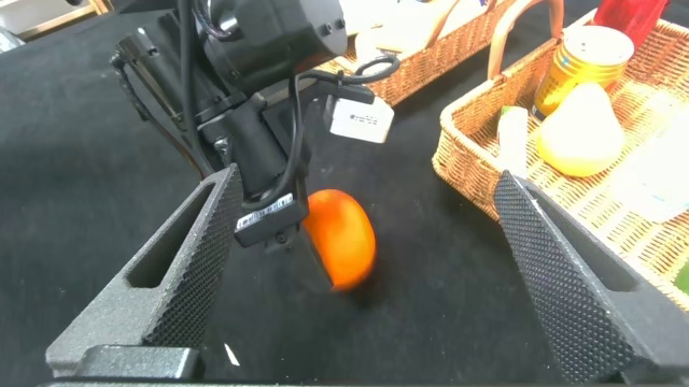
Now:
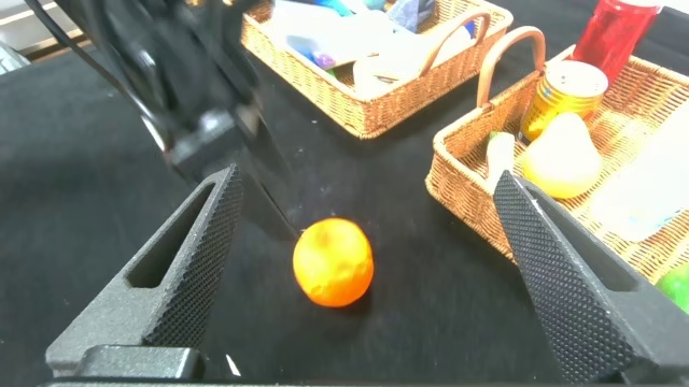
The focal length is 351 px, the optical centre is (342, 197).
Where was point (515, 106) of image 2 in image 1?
[529, 78]
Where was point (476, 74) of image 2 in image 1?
[487, 45]
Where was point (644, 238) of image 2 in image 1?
[669, 218]
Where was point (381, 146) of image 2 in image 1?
hidden
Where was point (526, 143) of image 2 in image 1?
[541, 118]
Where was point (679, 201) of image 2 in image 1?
out of view
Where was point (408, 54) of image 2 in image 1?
[413, 24]
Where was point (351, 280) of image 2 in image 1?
[354, 267]
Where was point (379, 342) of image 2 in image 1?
[384, 330]
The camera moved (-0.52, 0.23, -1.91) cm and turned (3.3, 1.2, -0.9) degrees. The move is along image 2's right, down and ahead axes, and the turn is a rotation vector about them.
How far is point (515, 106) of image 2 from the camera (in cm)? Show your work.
Same point in image 1: (529, 78)
Lens distortion: small
With the camera's turn undone = (529, 78) rotated by (-3.3, -1.2, 0.9) degrees = (518, 104)
Disparity in x = 518 - 515 = 3 px, too small to triangulate
Depth by eye ≈ 43.4 cm
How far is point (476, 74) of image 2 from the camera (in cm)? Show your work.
Same point in image 1: (487, 45)
Lens distortion: small
With the camera's turn undone = (487, 45) rotated by (-3.3, -1.2, 0.9) degrees = (477, 72)
Disparity in y = 72 - 74 = -2 px, too small to triangulate
Depth by eye ≈ 53.5 cm
